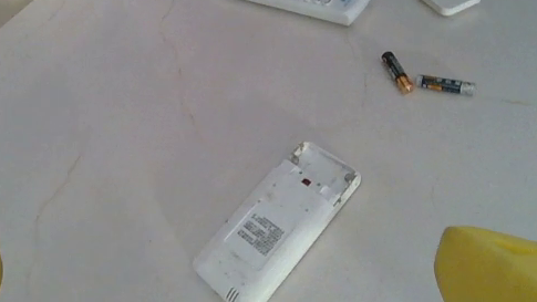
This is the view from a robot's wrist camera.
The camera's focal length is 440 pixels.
Prompt: If the batteries located at <422, 79> were pushed to the right in the image, would it end up nearer the photo's centre?
Response: no

Prompt: Hooking the batteries located at <422, 79> and towing it rightward across the picture would take it which way, toward the centre or away from the centre?
Response: away from the centre

